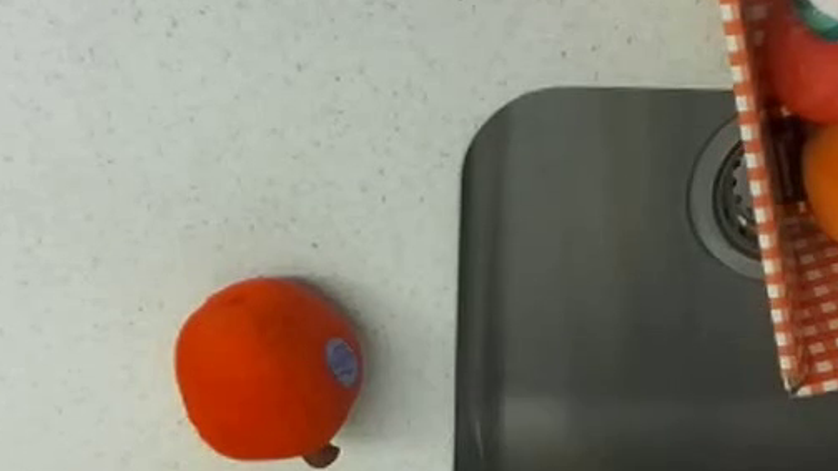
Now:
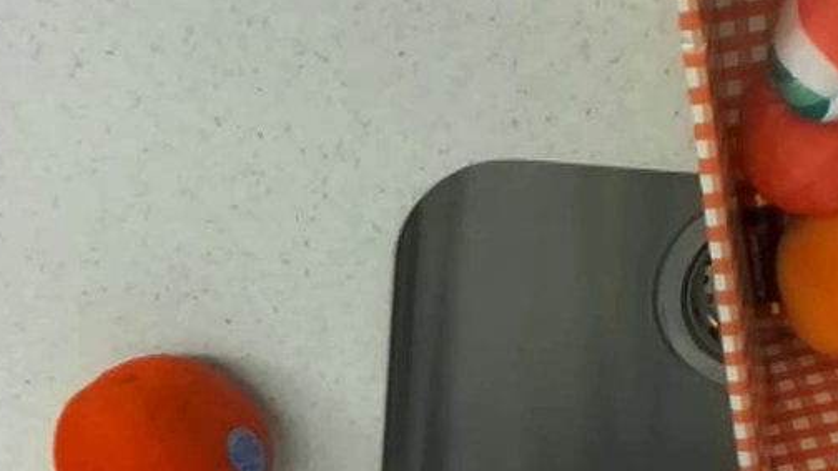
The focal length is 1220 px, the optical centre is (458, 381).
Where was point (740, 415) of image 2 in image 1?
[776, 302]
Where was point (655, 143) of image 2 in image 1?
[690, 65]
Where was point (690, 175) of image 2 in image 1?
[723, 93]
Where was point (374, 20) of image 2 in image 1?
out of view
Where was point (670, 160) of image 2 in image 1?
[704, 79]
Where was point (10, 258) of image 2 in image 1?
[120, 200]
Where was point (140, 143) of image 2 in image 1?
[231, 91]
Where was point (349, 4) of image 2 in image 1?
out of view
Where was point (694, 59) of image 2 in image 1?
out of view
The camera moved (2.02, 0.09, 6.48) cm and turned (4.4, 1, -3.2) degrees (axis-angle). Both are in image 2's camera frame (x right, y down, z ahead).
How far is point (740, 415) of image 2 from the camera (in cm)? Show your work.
In image 1: (776, 302)
Lens distortion: small
Without the rotation = (776, 302) rotated by (-4.4, -1, 3.2) degrees = (754, 413)
Disparity in x = 754 - 740 = 14 px
Pixels from centre = 754 - 458 = 296 px
Depth = (focal length * move right - pixels from centre * move ahead) / disparity = (1220 * 2.02 - 296 * 6.48) / 14 = (2464.4 - 1918.08) / 14 = 546.32 / 14 = 39.0 cm
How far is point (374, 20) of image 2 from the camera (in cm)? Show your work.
In image 1: out of view, so can't triangulate
Depth by eye ~ 44.2 cm
